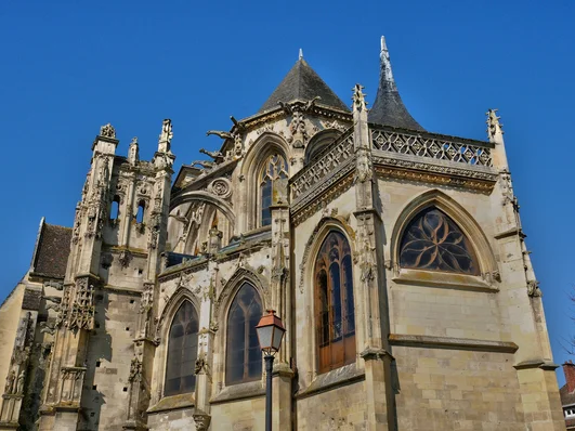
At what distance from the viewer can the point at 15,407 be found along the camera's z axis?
68.8 ft

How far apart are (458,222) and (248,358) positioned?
572cm

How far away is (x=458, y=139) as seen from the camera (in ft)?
44.6

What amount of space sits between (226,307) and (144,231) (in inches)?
204

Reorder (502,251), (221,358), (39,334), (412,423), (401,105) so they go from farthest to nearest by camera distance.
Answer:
1. (39,334)
2. (401,105)
3. (221,358)
4. (502,251)
5. (412,423)

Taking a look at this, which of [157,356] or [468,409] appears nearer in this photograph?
[468,409]

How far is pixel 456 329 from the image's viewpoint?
38.5 feet

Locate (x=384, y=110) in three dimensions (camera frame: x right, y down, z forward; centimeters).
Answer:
(279, -299, 1861)

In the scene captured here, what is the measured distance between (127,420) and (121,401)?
977 millimetres

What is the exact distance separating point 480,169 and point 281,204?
4.37 metres

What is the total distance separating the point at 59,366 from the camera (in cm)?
1685

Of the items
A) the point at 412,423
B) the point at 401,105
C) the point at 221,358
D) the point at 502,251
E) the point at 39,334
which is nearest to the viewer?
the point at 412,423

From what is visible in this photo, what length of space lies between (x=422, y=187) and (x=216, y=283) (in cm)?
602

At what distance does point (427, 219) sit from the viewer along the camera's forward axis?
504 inches

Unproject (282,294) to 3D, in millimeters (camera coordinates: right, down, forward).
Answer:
(-114, 1649, 13688)

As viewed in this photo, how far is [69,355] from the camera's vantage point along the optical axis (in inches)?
665

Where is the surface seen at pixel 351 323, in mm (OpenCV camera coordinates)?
(1186, 2000, 12089)

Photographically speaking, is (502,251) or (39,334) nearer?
(502,251)

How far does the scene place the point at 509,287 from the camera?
40.4 feet

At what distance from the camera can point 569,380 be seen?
1194 inches

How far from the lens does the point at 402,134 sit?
1319 centimetres

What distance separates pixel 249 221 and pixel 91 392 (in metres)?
7.25

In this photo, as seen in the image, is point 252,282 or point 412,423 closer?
point 412,423
